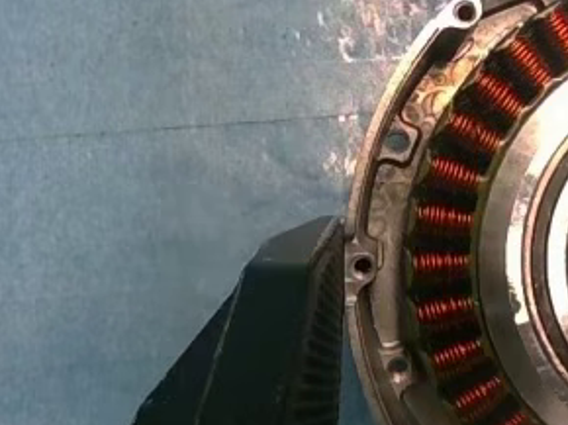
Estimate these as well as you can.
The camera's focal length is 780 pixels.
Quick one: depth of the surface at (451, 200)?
4.3 inches
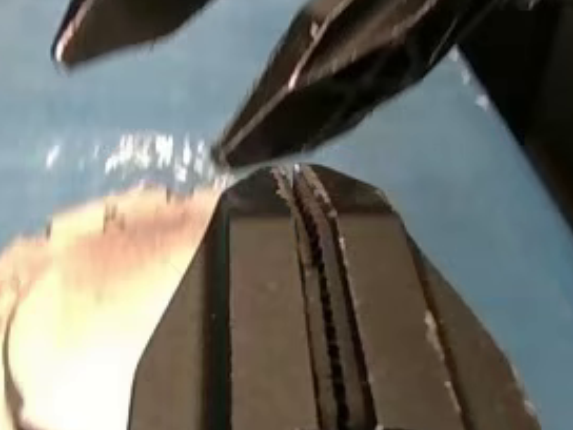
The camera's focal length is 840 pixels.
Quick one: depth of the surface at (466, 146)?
10.6 inches
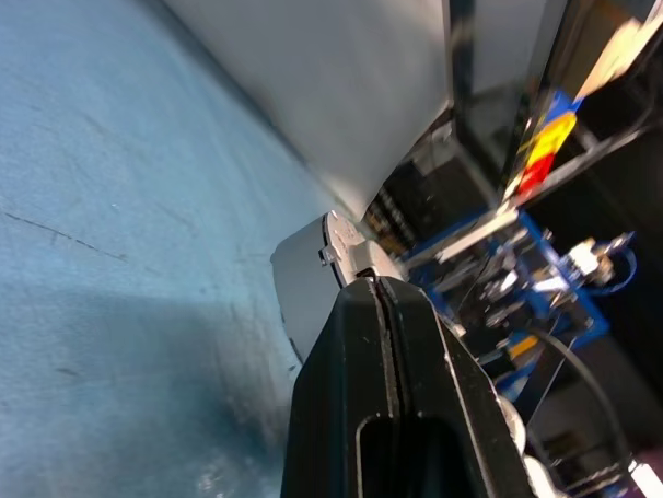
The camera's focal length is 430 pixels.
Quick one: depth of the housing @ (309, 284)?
5.3 inches
